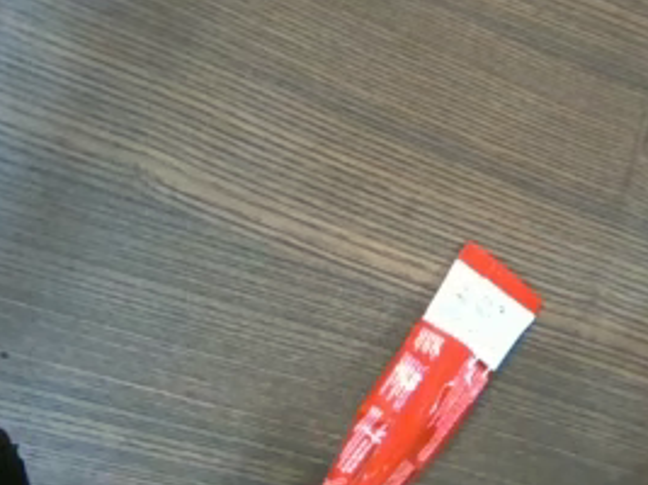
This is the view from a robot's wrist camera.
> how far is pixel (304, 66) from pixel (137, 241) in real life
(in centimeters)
Roughly 8.0 centimeters.
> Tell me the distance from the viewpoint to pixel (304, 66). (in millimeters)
I'd estimate 270 millimeters.
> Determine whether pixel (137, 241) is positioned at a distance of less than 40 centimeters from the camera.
Yes
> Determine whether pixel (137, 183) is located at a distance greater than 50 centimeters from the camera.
No
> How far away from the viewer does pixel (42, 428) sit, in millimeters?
Maybe 253 millimeters.
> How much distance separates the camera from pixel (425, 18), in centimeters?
The camera is 27.7 centimeters from pixel (425, 18).
